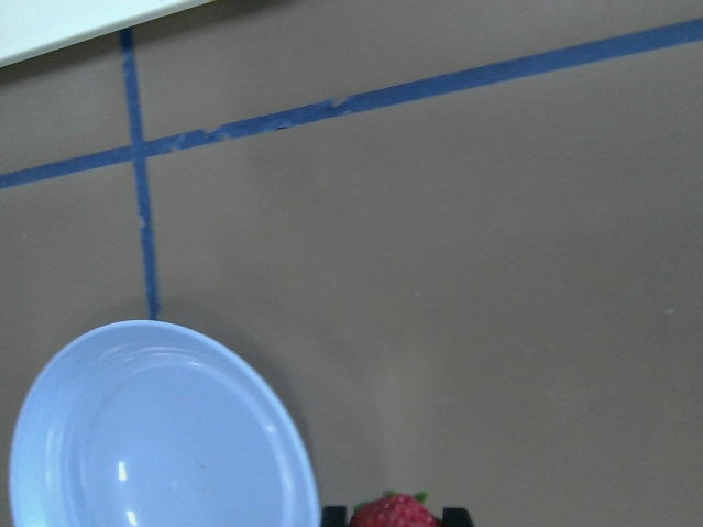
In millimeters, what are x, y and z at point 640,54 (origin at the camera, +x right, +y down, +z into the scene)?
(134, -97, 235)

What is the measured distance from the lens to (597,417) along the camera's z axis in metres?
0.239

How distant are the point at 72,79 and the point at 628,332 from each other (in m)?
0.359

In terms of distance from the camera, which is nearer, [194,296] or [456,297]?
[456,297]

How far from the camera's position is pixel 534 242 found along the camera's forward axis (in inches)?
9.77

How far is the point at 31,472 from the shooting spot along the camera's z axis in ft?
1.026

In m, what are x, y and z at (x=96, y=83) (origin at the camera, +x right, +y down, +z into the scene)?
(-0.163, -0.115, 0.325)

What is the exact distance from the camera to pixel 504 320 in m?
0.252

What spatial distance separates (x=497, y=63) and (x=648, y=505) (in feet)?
0.727

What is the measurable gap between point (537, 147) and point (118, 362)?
26.5 cm

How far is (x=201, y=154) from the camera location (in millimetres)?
302

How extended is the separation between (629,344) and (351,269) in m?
0.139

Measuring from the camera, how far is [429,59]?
263 millimetres

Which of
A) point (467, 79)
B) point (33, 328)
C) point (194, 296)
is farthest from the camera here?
point (33, 328)

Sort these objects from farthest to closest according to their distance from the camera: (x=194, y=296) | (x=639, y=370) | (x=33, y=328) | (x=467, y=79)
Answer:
(x=33, y=328)
(x=194, y=296)
(x=467, y=79)
(x=639, y=370)

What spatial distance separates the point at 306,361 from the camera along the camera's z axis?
281 millimetres

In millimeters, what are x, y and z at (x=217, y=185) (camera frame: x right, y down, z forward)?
(-79, -46, 299)

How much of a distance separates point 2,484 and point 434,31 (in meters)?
0.399

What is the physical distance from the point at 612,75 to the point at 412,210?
4.44 inches

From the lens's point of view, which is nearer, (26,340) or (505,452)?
(505,452)

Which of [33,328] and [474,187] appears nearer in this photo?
[474,187]

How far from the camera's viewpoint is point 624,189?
0.237 m

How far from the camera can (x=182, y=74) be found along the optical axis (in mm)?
306
